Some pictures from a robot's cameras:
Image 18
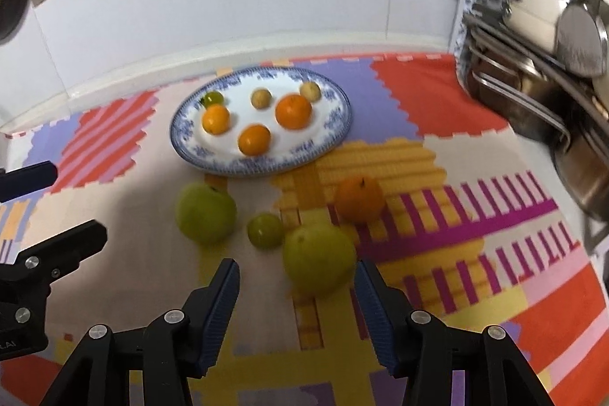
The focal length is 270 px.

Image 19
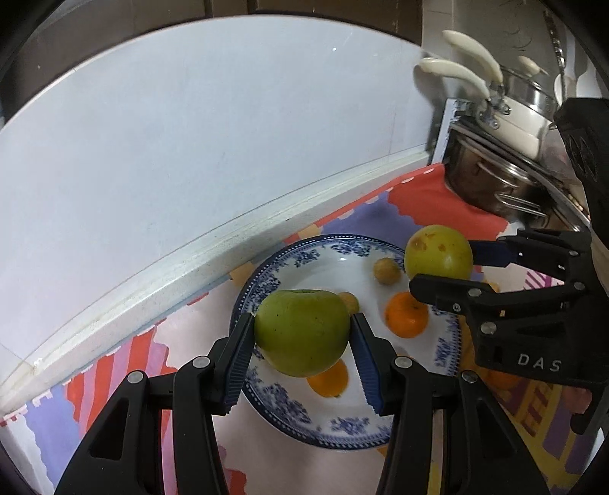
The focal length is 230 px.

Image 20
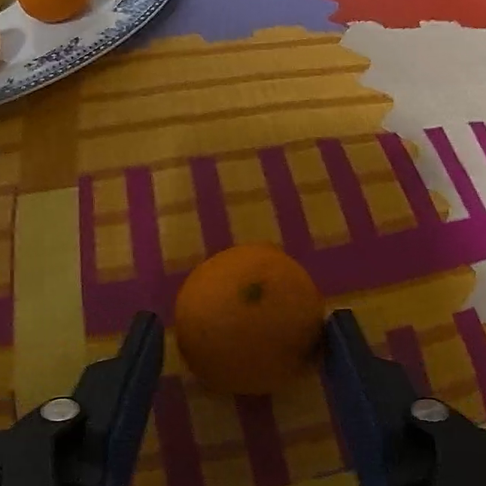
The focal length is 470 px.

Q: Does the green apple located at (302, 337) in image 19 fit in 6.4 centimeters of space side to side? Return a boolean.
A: true
